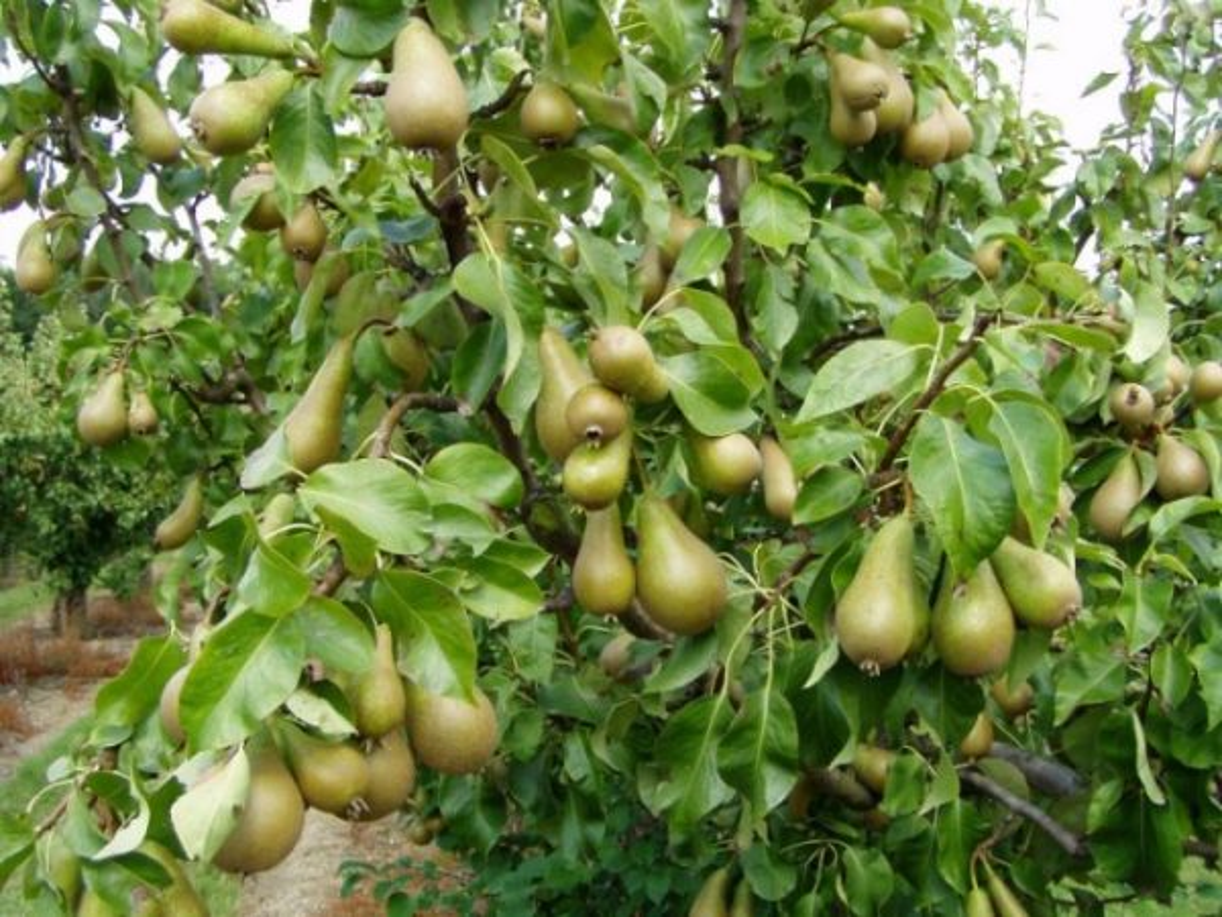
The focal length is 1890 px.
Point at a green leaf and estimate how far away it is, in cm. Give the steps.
Pixel: (962, 490)
Opposite edges: (933, 414), (986, 557)
Span in pixels = √((986 − 933)² + (557 − 414)²) = 153 px
True span ≈ 9.0 cm
Distance = focal length × true span ÷ span in pixels = 1890 × 9.0 ÷ 153 = 111.2 cm
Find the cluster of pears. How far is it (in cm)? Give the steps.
Pixel: (347, 759)
Opposite edges: (212, 860), (489, 706)
Span in pixels = √((489 − 212)² + (860 − 706)²) = 317 px
True span ≈ 18.2 cm
Distance = focal length × true span ÷ span in pixels = 1890 × 18.2 ÷ 317 = 108.5 cm
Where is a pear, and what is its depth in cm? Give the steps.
Pixel: (880, 600)
Opposite edges: (866, 671), (901, 514)
Span in pixels = √((901 − 866)² + (671 − 514)²) = 161 px
True span ≈ 10.0 cm
Distance = focal length × true span ÷ span in pixels = 1890 × 10.0 ÷ 161 = 117.4 cm
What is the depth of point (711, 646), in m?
1.375
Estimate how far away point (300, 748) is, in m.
1.073
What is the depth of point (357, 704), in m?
1.082
